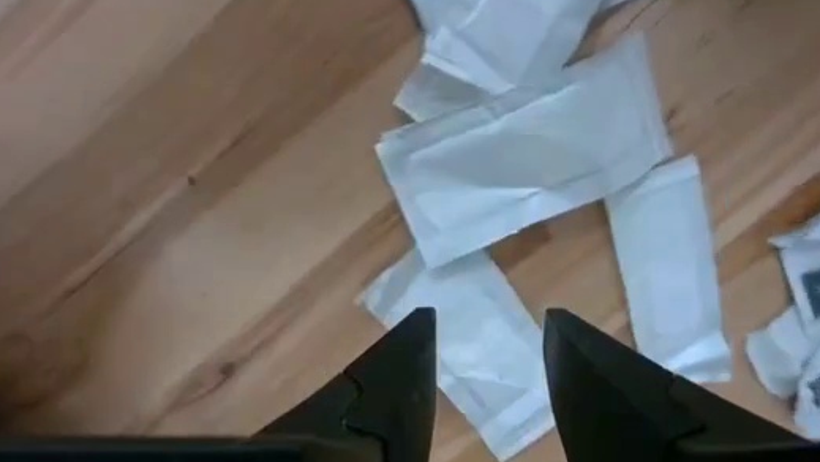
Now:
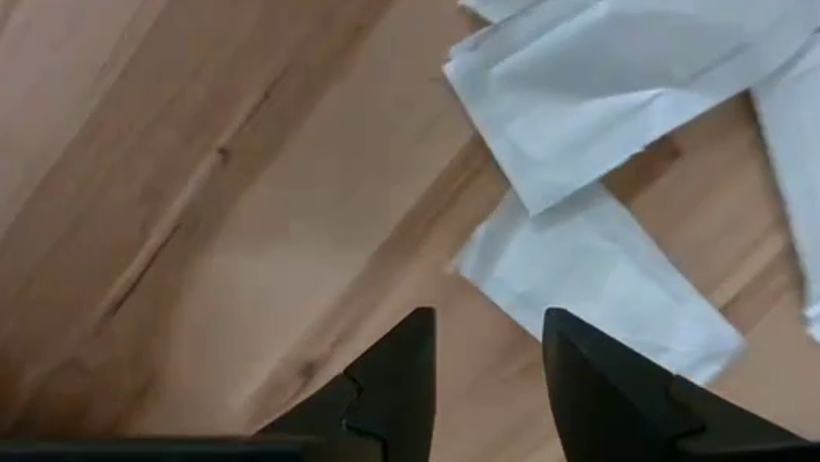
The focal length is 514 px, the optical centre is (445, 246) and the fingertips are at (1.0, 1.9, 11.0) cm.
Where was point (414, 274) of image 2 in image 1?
[329, 301]
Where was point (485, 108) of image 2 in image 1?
[403, 181]
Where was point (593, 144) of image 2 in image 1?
[482, 221]
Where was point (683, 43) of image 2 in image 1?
[555, 159]
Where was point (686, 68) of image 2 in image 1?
[554, 177]
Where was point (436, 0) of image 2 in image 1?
[377, 98]
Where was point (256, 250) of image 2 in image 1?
[203, 262]
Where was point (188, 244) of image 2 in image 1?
[146, 249]
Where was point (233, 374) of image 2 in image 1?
[158, 365]
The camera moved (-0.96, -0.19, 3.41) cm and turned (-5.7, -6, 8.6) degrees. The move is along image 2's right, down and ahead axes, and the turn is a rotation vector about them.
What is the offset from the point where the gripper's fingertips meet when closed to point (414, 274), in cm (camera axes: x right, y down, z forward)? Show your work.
Same point in image 1: (329, 301)
Lens distortion: small
Corrected for the turn = (329, 301) rotated by (5.7, 6, -8.6) degrees = (390, 262)
Shift in x = 390 - 414 = -24 px
Pixels from centre = 390 - 445 = -55 px
Depth = (focal length * move right - pixels from centre * move ahead) / shift = (514 * (-0.96) - (-55) * 3.41) / (-24) = (-493.44 - (-187.55)) / (-24) = -305.89 / (-24) = 12.7 cm
Right of the camera = (x - centre x) * depth / focal length = (414 - 445) * 12.7 / 514 = -0.8 cm
Down from the camera = (y - centre y) * depth / focal length = (274 - 246) * 12.7 / 514 = 0.7 cm
Offset = (right, down, depth) - fingertips = (-0.8, 0.7, 12.7) - (1.0, 1.9, 11.0) = (-1.8, -1.2, 1.7) cm
Would closing now pinch that exact spot? no
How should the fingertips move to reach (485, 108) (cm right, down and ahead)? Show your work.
Same point in image 1: (403, 181)
Lens distortion: small
Corrected for the turn = (403, 181) rotated by (5.7, 6, -8.6) degrees = (443, 132)
Shift in x = 443 - 485 = -42 px
Pixels from centre = 443 - 445 = -2 px
Depth = (focal length * move right - pixels from centre * move ahead) / shift = (514 * (-0.96) - (-2) * 3.41) / (-42) = (-493.44 - (-6.82)) / (-42) = -486.62 / (-42) = 11.6 cm
Right of the camera = (x - centre x) * depth / focal length = (485 - 445) * 11.6 / 514 = 0.9 cm
Down from the camera = (y - centre y) * depth / focal length = (108 - 246) * 11.6 / 514 = -3.1 cm
Offset = (right, down, depth) - fingertips = (0.9, -3.1, 11.6) - (1.0, 1.9, 11.0) = (-0.1, -5.0, 0.6) cm
Would closing now pinch that exact spot? no
